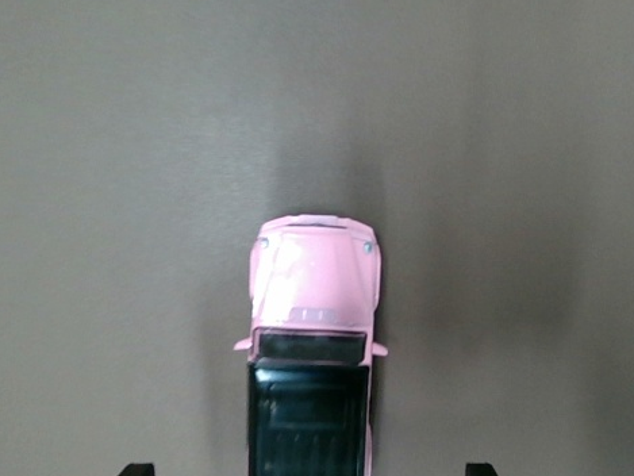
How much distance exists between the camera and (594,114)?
21.8 centimetres

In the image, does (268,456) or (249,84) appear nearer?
(268,456)

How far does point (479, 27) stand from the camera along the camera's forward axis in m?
0.22

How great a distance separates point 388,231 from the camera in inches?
8.82

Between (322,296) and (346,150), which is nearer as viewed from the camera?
(322,296)

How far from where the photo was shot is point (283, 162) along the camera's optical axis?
0.22 m

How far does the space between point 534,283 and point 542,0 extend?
4.63 inches

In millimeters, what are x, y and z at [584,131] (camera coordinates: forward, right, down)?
(219, 114, -45)

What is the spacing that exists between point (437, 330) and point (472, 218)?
5.1 cm

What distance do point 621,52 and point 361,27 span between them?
10.9 cm

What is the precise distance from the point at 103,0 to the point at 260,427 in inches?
7.11

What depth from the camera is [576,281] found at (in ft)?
0.73

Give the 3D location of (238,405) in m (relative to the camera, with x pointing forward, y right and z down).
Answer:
(0.231, -0.035, 0.074)

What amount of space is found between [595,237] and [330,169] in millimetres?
118

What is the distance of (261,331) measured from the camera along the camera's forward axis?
189 millimetres

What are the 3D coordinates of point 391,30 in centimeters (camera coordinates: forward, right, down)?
(22.0, 3.1, -8.5)

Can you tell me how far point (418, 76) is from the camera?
220 millimetres

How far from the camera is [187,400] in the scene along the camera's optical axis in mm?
231

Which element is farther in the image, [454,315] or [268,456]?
[454,315]

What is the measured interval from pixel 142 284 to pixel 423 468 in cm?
15.0

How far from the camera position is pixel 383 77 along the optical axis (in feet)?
0.72
